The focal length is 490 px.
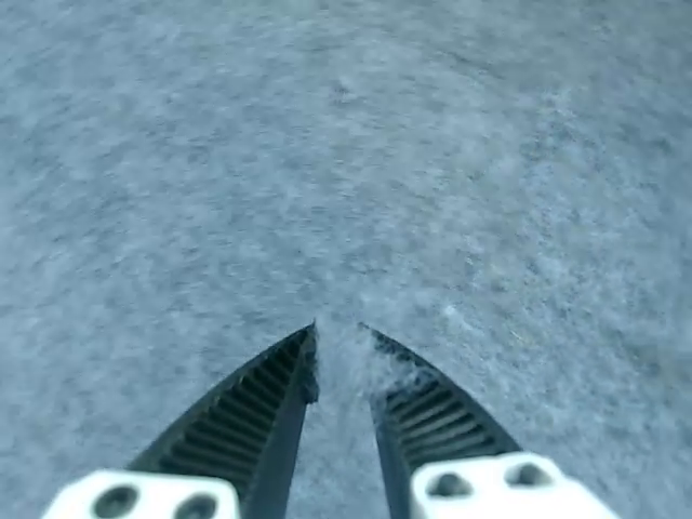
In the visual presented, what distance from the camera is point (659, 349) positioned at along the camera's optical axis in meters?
0.156

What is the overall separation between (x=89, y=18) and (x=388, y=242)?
0.195 meters

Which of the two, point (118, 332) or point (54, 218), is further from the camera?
point (54, 218)

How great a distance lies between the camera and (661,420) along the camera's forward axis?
14.9 cm

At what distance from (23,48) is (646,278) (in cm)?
29.7

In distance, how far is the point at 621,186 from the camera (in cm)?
17.8

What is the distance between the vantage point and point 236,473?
0.082 m

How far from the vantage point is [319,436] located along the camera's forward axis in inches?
6.26

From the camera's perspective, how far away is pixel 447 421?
0.093m

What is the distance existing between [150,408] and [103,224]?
0.258 ft

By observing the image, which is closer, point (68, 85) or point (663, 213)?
point (663, 213)

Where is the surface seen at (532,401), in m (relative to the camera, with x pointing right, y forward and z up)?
(0.059, 0.155, -0.045)

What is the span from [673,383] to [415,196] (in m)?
0.104

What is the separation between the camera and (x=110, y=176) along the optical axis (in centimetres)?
20.8

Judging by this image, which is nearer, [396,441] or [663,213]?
[396,441]

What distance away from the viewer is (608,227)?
17.3 centimetres

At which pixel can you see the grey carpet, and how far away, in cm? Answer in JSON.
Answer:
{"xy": [161, 162], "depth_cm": 20.7}

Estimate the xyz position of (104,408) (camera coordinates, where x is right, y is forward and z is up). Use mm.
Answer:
(-85, 172, -53)
